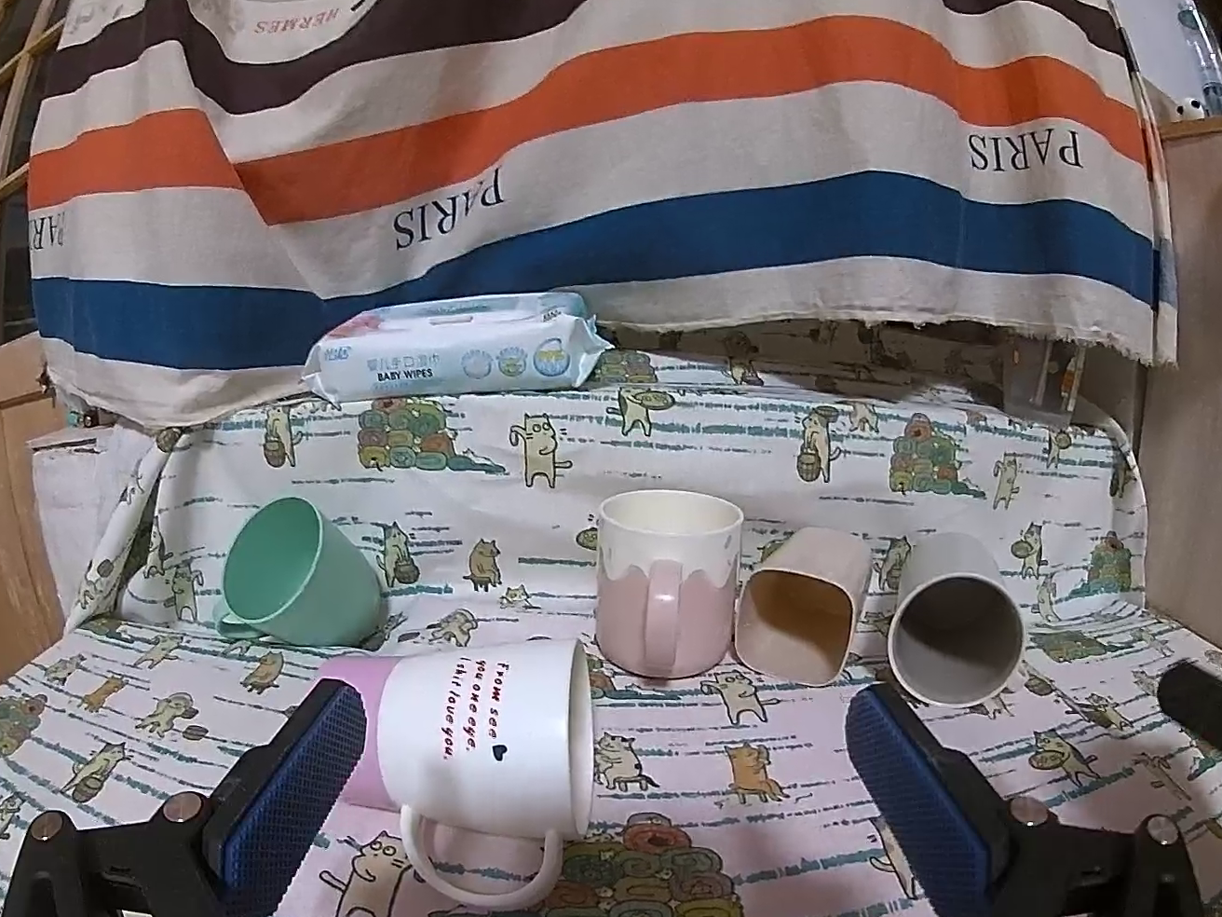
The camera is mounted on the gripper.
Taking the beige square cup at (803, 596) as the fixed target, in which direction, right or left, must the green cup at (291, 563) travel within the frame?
right

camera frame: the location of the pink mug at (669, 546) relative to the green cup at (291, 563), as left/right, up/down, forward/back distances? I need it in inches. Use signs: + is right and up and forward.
[+9.9, +0.7, -2.7]

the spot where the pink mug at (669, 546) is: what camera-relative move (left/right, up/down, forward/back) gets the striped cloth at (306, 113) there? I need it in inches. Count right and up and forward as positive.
[+10.4, -13.0, -1.1]

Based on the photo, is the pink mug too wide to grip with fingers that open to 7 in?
no

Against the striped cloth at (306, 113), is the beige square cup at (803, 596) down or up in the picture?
down

